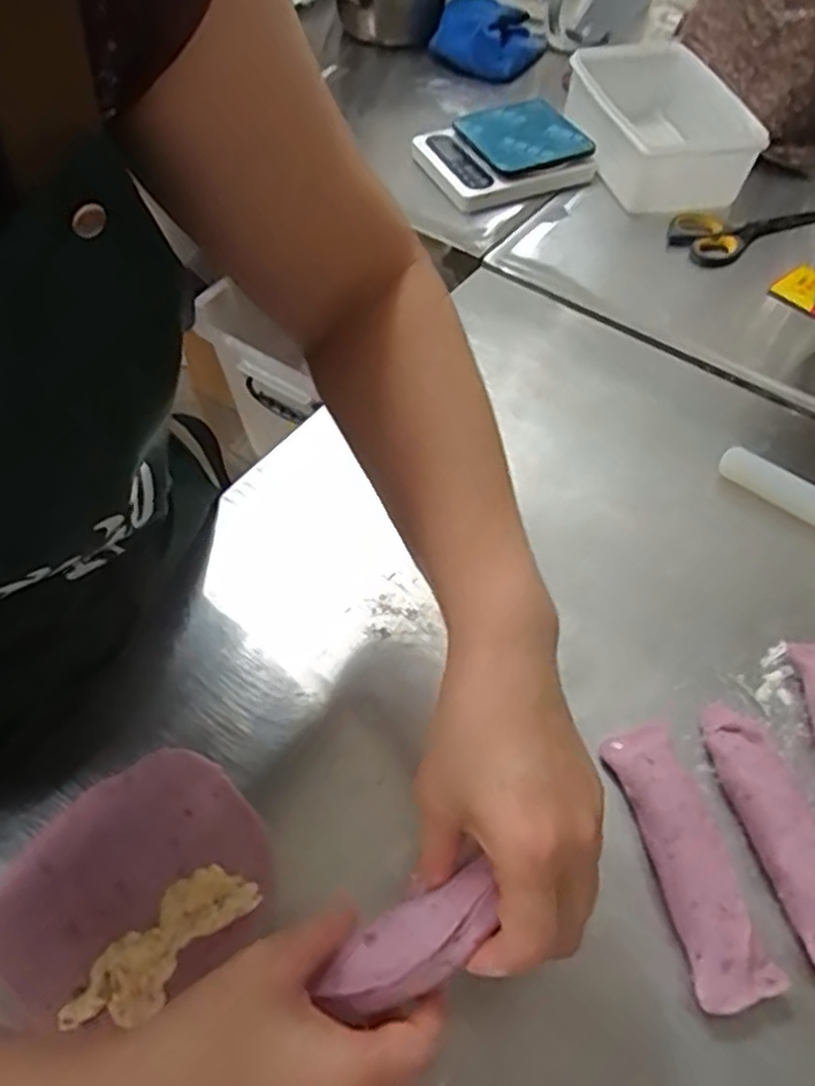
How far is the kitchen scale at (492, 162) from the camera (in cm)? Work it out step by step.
Endpoints: (426, 175), (585, 133)
Real span ≈ 18.7 cm
Span in the image = √((585 − 426)² + (175 − 133)²) = 164 px
Focal length ≈ 750 px
Distance from the camera = focal length × real span / span in the image = 750 × 18.7 / 164 = 85.5 cm
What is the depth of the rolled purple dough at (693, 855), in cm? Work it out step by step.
Endpoints: (623, 734), (749, 1007)
Real span ≈ 17.7 cm
Span in the image = √((749 − 623)² + (1007 − 734)²) = 301 px
Distance from the camera = focal length × real span / span in the image = 750 × 17.7 / 301 = 44.1 cm
